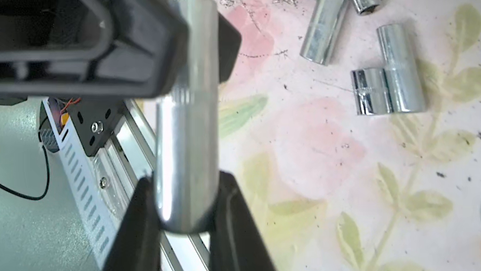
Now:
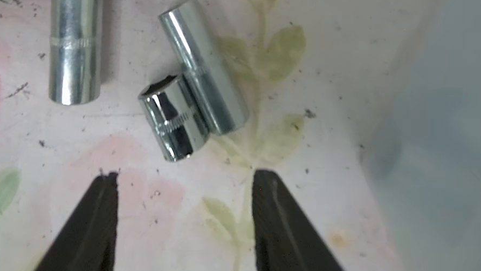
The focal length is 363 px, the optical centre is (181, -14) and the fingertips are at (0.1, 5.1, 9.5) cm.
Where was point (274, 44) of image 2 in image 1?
[461, 76]
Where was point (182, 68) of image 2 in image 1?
[383, 64]
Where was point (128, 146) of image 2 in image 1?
[336, 107]
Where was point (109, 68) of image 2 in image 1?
[337, 56]
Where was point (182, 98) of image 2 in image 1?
[376, 80]
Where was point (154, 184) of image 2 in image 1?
[346, 139]
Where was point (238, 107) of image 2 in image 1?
[416, 99]
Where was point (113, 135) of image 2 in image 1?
[328, 97]
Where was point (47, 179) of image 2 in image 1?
[281, 108]
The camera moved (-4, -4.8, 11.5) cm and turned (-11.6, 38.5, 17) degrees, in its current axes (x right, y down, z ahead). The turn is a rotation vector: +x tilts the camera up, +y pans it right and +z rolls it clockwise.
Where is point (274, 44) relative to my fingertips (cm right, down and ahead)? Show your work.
Match in image 1: (461, 76)
Lens distortion: small
Corrected for the turn = (461, 76) rotated by (11.6, -38.5, -17) degrees = (177, -46)
Parallax in x = 177 - 274 = -97 px
Pixels from centre = 177 - 181 = -4 px
Depth = (focal length * move right - pixels from centre * move ahead) / parallax = (363 * (-4) - (-4) * 11.5) / (-97) = (-1452 - (-46)) / (-97) = -1406 / (-97) = 14.5 cm
Right of the camera = (x - centre x) * depth / focal length = (274 - 181) * 14.5 / 363 = 3.7 cm
Down from the camera = (y - centre y) * depth / focal length = (44 - (-14)) * 14.5 / 363 = 2.3 cm
From the fingertips = (right, down, depth) - fingertips = (3.7, 2.3, 14.5) - (0.1, 5.1, 9.5) = (3.6, -2.8, 5.0) cm
Between the fingers? no
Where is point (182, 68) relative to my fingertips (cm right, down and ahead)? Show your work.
Match in image 1: (383, 64)
Lens distortion: small
Corrected for the turn = (383, 64) rotated by (11.6, -38.5, -17) degrees = (124, -37)
Parallax in y = -37 - 68 = -105 px
Pixels from centre = -37 - (-14) = -23 px
Depth = (focal length * move down - pixels from centre * move ahead) / parallax = (363 * (-4.8) - (-23) * 11.5) / (-105) = (-1742.4 - (-264.5)) / (-105) = -1477.9 / (-105) = 14.1 cm
Right of the camera: about 0.0 cm
Down from the camera: about 3.0 cm
From the fingertips = (right, down, depth) - fingertips = (0.0, 3.0, 14.1) - (0.1, 5.1, 9.5) = (-0.1, -2.1, 4.6) cm
Between the fingers? no
